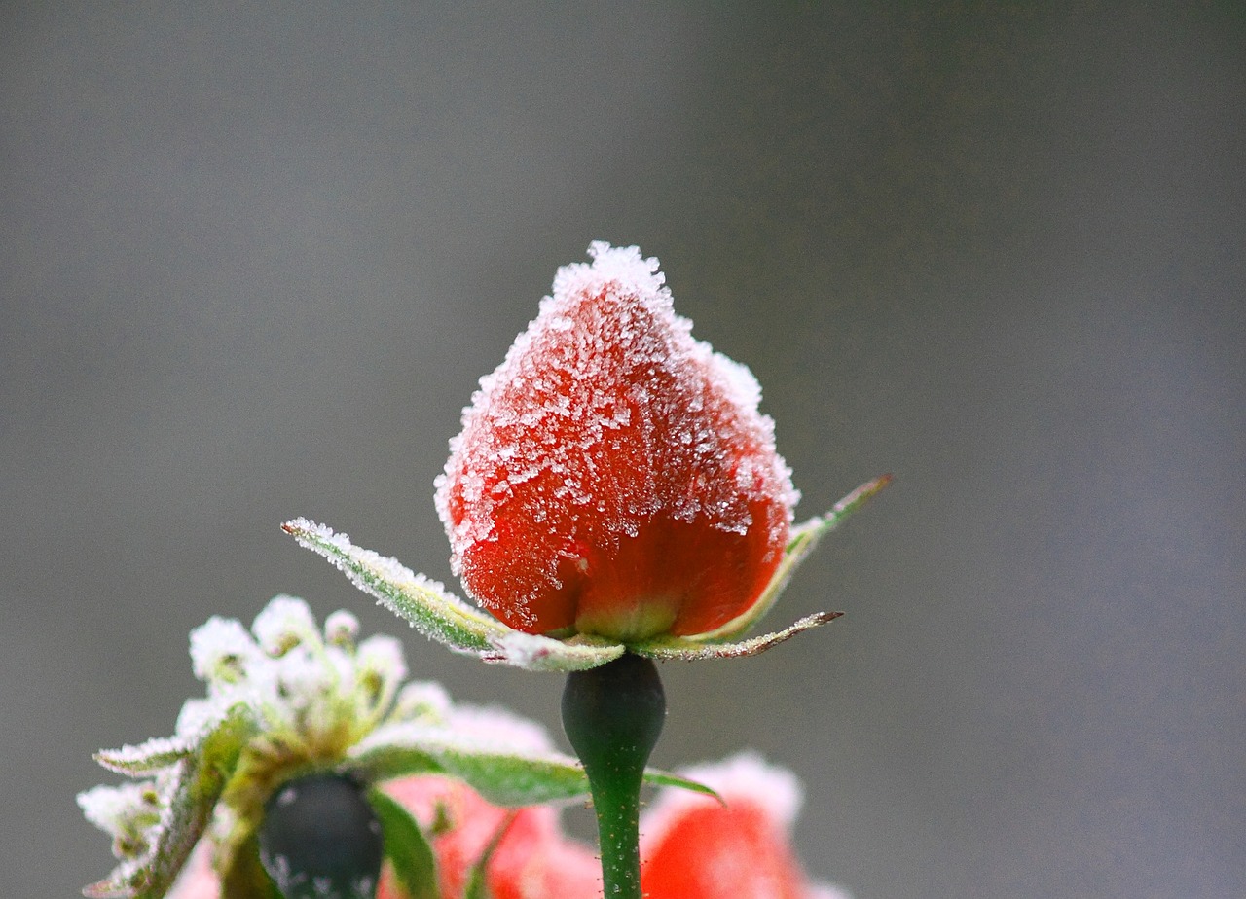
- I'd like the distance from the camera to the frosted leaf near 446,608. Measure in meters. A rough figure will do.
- 0.13 meters
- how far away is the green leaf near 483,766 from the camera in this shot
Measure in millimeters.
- 148 millimeters
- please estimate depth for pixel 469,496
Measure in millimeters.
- 135 millimeters
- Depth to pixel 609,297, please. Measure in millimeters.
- 136 millimeters
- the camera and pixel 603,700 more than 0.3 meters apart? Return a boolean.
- false
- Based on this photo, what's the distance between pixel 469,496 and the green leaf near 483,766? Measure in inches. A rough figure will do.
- 1 inch
